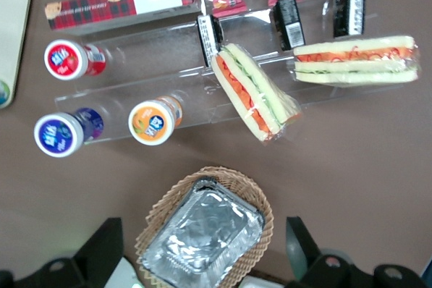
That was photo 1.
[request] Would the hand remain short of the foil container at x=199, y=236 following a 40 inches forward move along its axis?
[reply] No.
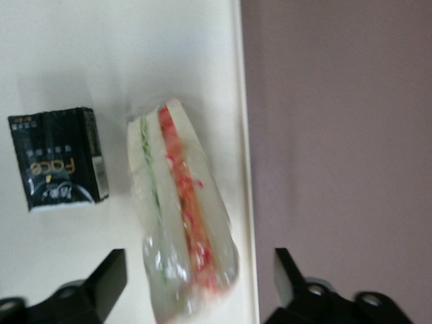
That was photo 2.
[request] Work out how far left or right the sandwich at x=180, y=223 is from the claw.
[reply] Left: 0.4 inches.
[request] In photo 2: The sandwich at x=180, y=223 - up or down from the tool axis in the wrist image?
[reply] Up.
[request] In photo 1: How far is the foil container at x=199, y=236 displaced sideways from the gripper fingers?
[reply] Left: 1.7 inches.
